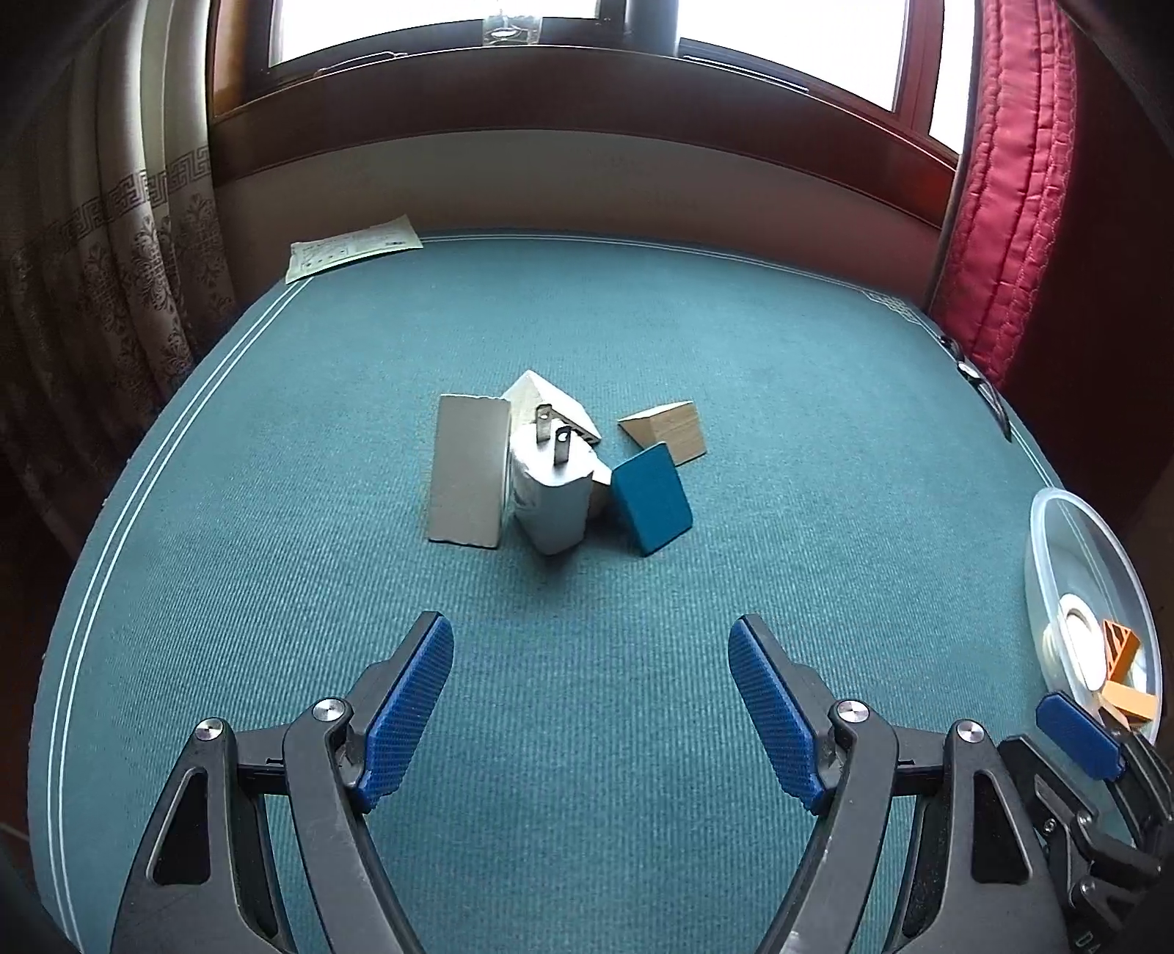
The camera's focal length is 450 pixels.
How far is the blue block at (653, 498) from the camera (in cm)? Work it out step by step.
Physical span ≈ 3.8 cm
Opposite edges: (632, 457), (673, 538)
Span in pixels = √((673 − 632)² + (538 − 457)²) = 91 px
Depth = focal length × physical span / span in pixels = 450 × 3.8 / 91 = 18.8 cm
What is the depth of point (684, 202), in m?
0.451
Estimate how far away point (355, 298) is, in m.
0.313
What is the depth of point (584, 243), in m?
0.413
